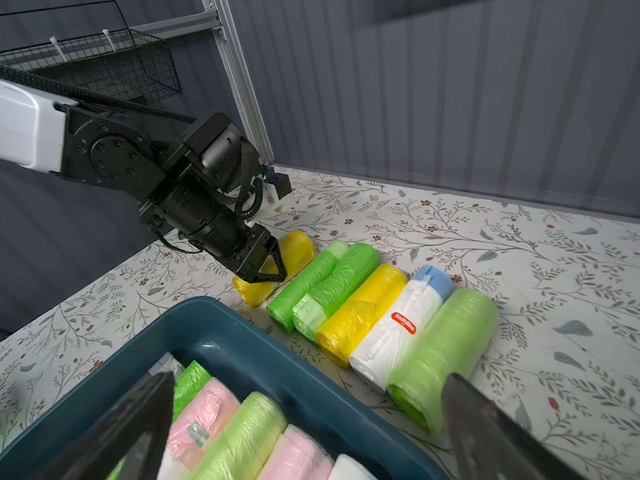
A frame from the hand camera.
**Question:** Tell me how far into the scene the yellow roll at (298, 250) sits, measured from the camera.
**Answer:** The camera is 42.4 cm from the yellow roll at (298, 250).

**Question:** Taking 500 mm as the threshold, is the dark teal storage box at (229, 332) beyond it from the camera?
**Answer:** nope

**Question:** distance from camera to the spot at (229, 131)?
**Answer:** I'd estimate 27.6 cm.

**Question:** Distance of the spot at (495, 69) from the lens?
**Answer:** It's about 41.1 cm away.

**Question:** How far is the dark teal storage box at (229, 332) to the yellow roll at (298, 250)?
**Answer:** My estimate is 15.4 cm.

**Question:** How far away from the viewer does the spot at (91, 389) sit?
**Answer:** Roughly 27.4 cm from the viewpoint.

